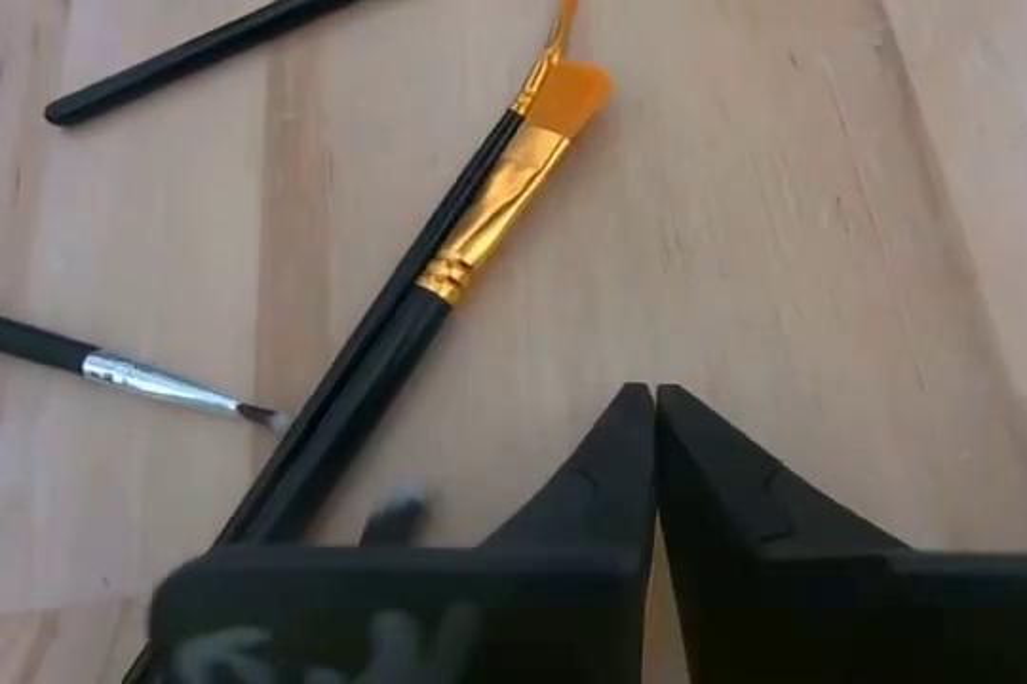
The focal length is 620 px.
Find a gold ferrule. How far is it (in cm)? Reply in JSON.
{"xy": [529, 158], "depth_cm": 11.4}
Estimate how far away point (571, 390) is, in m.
0.106
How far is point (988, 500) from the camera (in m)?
0.095
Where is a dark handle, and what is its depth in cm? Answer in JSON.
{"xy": [31, 342], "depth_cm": 11.6}
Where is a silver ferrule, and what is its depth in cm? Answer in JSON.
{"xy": [107, 369], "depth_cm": 11.4}
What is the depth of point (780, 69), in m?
0.117
